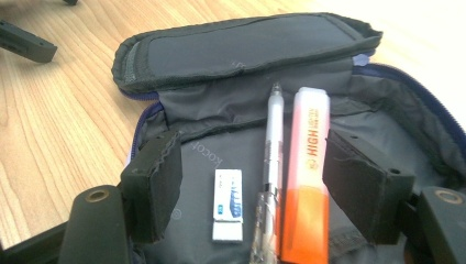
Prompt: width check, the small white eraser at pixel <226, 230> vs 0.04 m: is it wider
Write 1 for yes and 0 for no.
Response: 0

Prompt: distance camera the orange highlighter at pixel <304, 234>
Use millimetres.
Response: about 127 mm

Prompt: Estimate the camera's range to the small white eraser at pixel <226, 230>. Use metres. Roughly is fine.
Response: about 0.14 m

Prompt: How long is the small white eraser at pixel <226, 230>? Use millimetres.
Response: about 42 mm

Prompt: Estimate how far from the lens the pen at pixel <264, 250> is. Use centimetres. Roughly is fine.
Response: about 13 cm

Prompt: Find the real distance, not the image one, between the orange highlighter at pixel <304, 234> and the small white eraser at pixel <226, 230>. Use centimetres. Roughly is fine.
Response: about 4 cm

